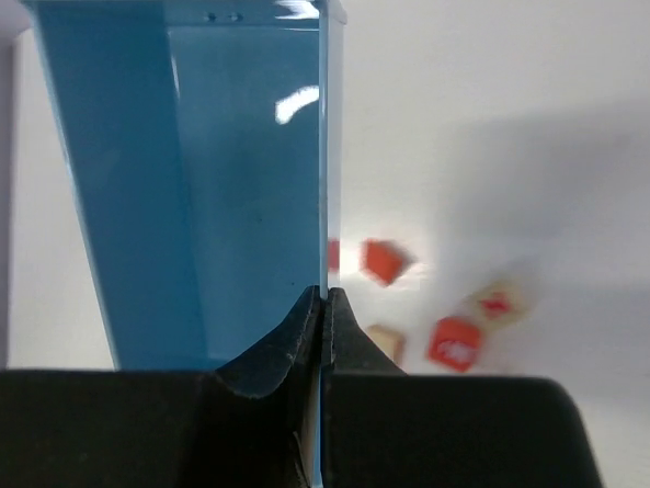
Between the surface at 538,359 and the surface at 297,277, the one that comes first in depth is the surface at 297,277.
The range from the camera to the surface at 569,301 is 28.7 centimetres.
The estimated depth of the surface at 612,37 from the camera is 28.1 centimetres.
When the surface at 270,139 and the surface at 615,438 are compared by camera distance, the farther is the surface at 615,438.
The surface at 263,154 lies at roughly 18.2 centimetres from the camera.
